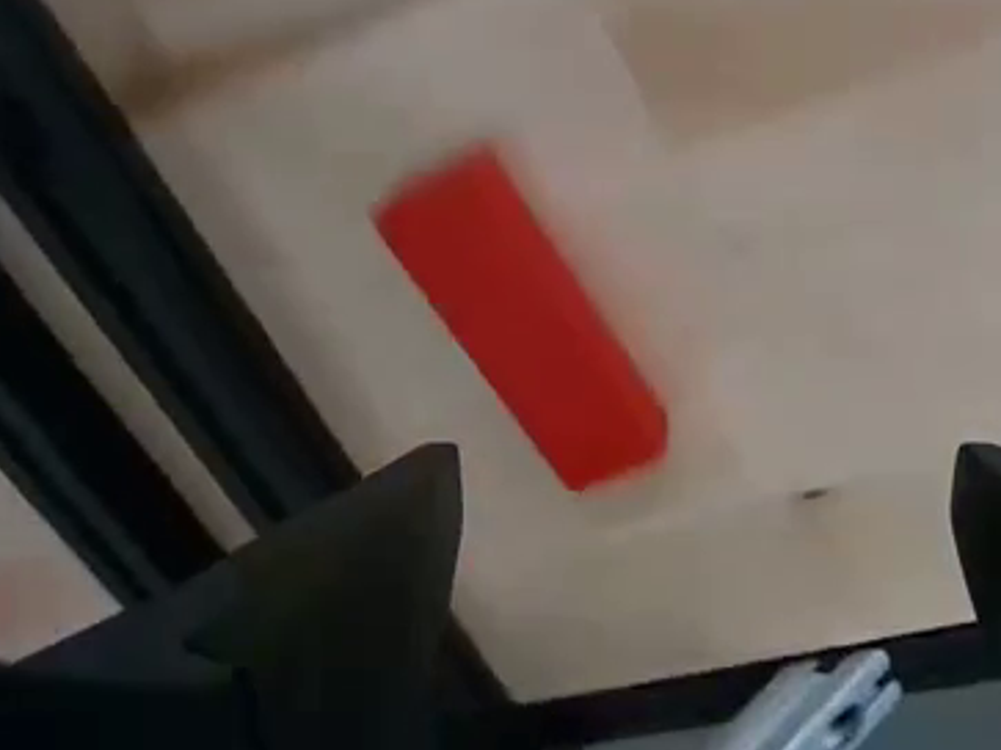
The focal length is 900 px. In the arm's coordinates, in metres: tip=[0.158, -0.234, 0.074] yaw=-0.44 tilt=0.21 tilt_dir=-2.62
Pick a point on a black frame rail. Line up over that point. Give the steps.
Black frame rail: pixel (164, 315)
Where the gripper would land: (735, 207)
Error right in the image ≈ -0.129 m
Error up in the image ≈ -0.026 m
Image right, in the arm's axes = (cos(yaw), sin(yaw)) = (cos(-0.44), sin(-0.44)) = (0.905, -0.426)
Image up, in the arm's axes = (-sin(yaw), cos(yaw)) = (0.426, 0.905)
Move = error right * image right + error up * image up = -0.129 * (0.905, -0.426) + (-0.026) * (0.426, 0.905) = (-0.128, 0.031) m
Target = tip + move = (0.158, -0.234) + (-0.128, 0.031) = (0.030, -0.203) m
Distance to move = sqrt((-0.128)^2 + 0.031^2) = 0.132 m
Lined up before the move (within 0.02 m)? 0.132 >= 0.02, so no
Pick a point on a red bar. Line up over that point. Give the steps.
Red bar: pixel (519, 318)
Where the gripper would land: (735, 207)
Error right in the image ≈ -0.048 m
Error up in the image ≈ -0.029 m
Image right, in the arm's axes = (cos(yaw), sin(yaw)) = (cos(-0.44), sin(-0.44)) = (0.905, -0.426)
Image up, in the arm's axes = (-sin(yaw), cos(yaw)) = (0.426, 0.905)
Move = error right * image right + error up * image up = -0.048 * (0.905, -0.426) + (-0.029) * (0.426, 0.905) = (-0.056, -0.006) m
Target = tip + move = (0.158, -0.234) + (-0.056, -0.006) = (0.102, -0.240) m
Distance to move = sqrt((-0.056)^2 + (-0.006)^2) = 0.056 m
Lined up before the move (within 0.02 m)? 0.056 >= 0.02, so no
